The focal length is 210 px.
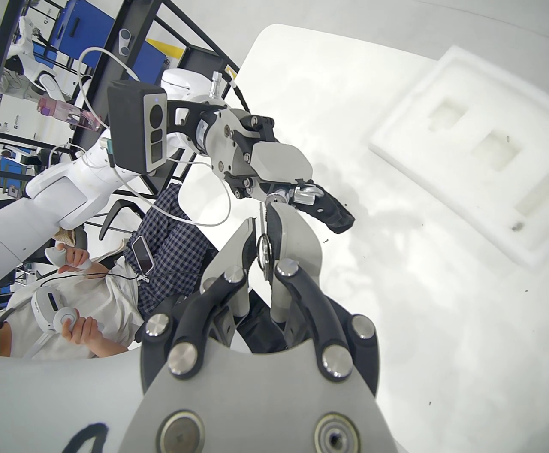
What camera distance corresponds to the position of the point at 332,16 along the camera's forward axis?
43.10 inches

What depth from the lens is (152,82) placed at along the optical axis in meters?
1.806

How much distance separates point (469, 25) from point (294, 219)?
1.379 meters

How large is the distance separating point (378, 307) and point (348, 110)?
1.320ft

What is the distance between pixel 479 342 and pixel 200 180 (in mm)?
731

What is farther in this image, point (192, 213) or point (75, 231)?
point (75, 231)

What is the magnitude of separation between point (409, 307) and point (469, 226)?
169 mm

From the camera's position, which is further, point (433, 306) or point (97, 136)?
point (97, 136)

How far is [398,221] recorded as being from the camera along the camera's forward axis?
1.205 ft

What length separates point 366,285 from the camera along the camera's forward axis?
38.8 cm

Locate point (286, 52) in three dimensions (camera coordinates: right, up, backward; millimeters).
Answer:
(50, 428, -511)

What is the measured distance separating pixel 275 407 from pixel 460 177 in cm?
40.5

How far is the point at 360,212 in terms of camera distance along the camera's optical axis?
40.3 cm

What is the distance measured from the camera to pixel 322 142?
1.478 feet

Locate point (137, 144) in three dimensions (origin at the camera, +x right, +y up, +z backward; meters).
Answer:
(-0.111, 0.062, -0.172)

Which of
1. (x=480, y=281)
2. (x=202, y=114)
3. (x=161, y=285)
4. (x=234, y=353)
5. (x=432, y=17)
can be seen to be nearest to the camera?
(x=234, y=353)

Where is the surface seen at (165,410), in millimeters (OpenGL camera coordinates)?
(-25, -47, -47)

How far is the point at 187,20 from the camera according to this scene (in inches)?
28.05

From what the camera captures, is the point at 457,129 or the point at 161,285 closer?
the point at 457,129

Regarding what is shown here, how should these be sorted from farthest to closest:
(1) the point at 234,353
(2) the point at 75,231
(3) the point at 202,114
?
(2) the point at 75,231
(3) the point at 202,114
(1) the point at 234,353

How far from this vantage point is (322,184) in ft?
1.463

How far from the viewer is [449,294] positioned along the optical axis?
1.050 feet

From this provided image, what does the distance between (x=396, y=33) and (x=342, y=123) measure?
97.7 cm
